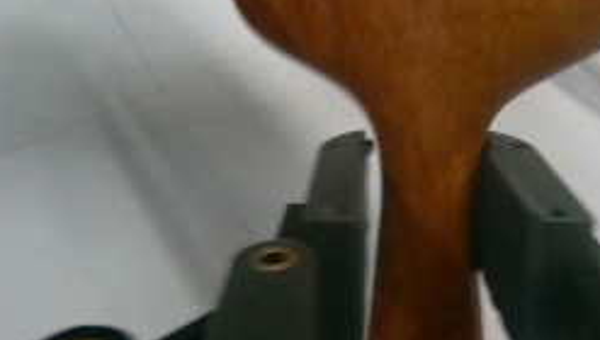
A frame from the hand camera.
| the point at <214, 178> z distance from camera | 239 millimetres. |
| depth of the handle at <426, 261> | 86 millimetres. |
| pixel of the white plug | Not in frame. |
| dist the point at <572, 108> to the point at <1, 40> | 304 millimetres. |
